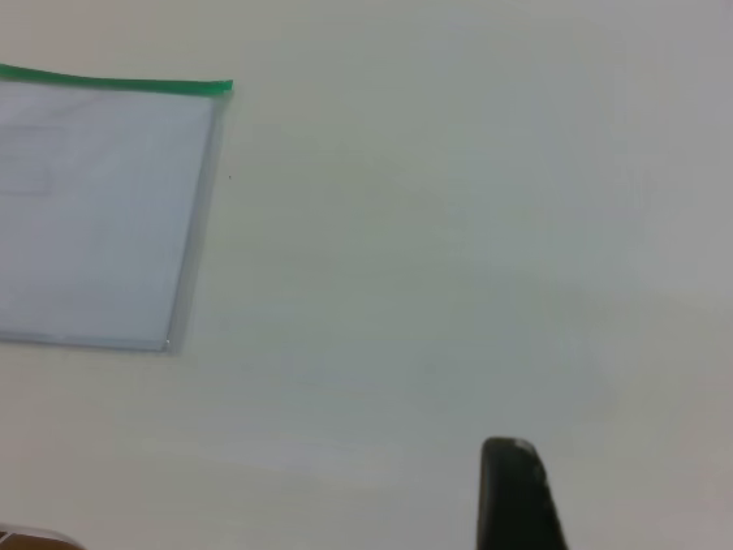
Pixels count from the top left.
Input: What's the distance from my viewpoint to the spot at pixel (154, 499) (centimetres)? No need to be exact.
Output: 44 cm
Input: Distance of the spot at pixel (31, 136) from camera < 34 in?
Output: yes
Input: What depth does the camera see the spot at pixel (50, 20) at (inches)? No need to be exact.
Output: 24 in
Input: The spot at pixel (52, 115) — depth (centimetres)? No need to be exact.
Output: 57 cm
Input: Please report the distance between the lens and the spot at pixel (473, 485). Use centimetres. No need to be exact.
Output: 45 cm
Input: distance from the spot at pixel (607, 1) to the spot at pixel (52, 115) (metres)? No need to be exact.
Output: 0.45 m
